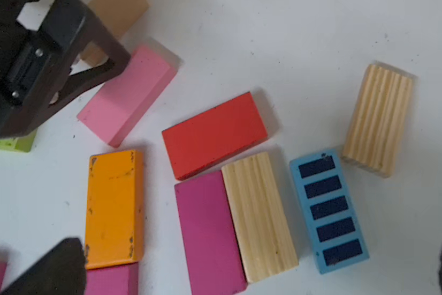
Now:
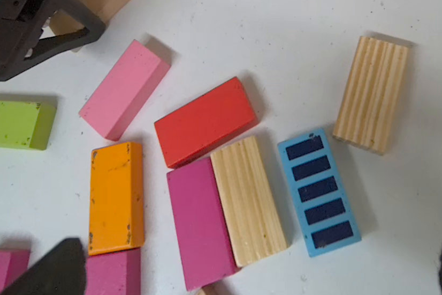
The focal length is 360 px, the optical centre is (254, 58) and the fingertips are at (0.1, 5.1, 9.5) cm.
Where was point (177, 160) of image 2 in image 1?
[185, 172]
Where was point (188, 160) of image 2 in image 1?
[196, 172]
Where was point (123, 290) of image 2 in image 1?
out of view
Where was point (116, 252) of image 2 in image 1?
[116, 267]
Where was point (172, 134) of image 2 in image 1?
[180, 145]
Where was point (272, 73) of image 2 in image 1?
[282, 91]
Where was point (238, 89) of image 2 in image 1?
[250, 104]
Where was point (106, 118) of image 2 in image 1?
[108, 123]
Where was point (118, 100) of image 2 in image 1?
[122, 105]
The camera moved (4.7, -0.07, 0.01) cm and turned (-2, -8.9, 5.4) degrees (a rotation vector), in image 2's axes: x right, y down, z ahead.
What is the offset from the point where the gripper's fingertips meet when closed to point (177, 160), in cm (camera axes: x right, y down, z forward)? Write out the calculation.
In image 1: (185, 172)
Lens distortion: small
Without the rotation = (185, 172) rotated by (2, 8.9, -5.4) degrees = (252, 160)
Parallax in x = 252 - 177 = 75 px
Pixels from centre = 252 - 254 = -2 px
Depth = (focal length * move right - pixels from centre * move ahead) / parallax = (360 * 4.7 - (-2) * 0.01) / 75 = (1692 - (-0.02)) / 75 = 1692.02 / 75 = 22.6 cm
Right of the camera ≈ -4.8 cm
Down from the camera ≈ 6.0 cm
From the fingertips = (right, down, depth) - fingertips = (-4.8, 6.0, 22.6) - (0.1, 5.1, 9.5) = (-4.9, 0.9, 13.1) cm
Between the fingers? no
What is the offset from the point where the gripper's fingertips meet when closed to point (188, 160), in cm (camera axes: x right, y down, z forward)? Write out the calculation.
In image 1: (196, 172)
Lens distortion: small
Without the rotation = (196, 172) rotated by (2, 8.9, -5.4) degrees = (263, 159)
Parallax in x = 263 - 188 = 75 px
Pixels from centre = 263 - 254 = 9 px
Depth = (focal length * move right - pixels from centre * move ahead) / parallax = (360 * 4.7 - 9 * 0.01) / 75 = (1692 - 0.09) / 75 = 1691.91 / 75 = 22.6 cm
Right of the camera ≈ -4.1 cm
Down from the camera ≈ 6.0 cm
From the fingertips = (right, down, depth) - fingertips = (-4.1, 6.0, 22.6) - (0.1, 5.1, 9.5) = (-4.2, 0.9, 13.1) cm
Between the fingers? no
